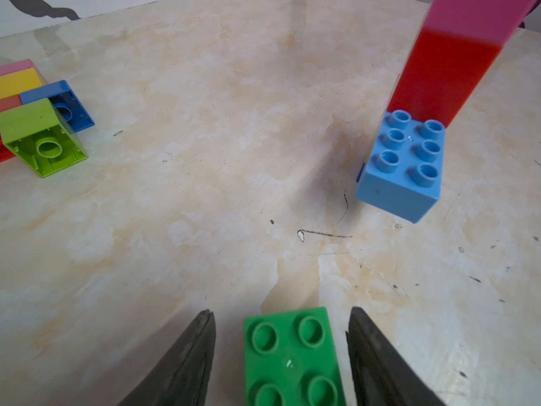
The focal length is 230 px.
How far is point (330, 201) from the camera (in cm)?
16.4
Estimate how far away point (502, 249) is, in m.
0.147
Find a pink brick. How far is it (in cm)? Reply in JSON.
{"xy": [486, 20], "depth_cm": 8.7}
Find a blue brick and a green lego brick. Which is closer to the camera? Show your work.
Blue brick: pixel (400, 176), depth ~ 10.0 cm
Green lego brick: pixel (289, 353), depth ~ 7.6 cm
Comparison: 7.6 < 10.0
Closer: green lego brick
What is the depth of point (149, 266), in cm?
13.2
